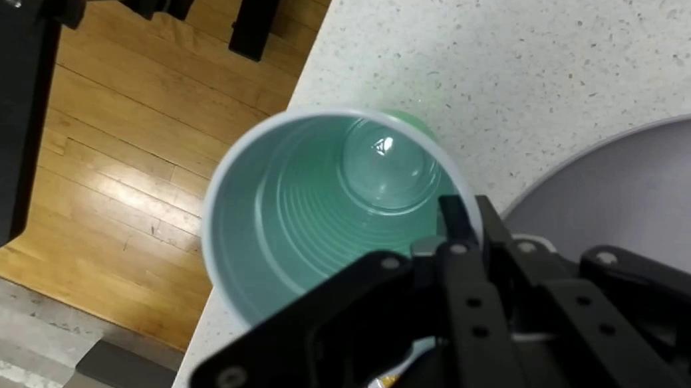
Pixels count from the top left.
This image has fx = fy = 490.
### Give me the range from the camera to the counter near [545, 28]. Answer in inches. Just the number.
9.4

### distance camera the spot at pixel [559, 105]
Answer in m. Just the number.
0.252

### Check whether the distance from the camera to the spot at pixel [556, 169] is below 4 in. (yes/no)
no

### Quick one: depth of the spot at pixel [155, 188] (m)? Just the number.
1.321

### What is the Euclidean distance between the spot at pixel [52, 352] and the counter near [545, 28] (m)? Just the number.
1.802

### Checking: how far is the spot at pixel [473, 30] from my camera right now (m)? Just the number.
0.243

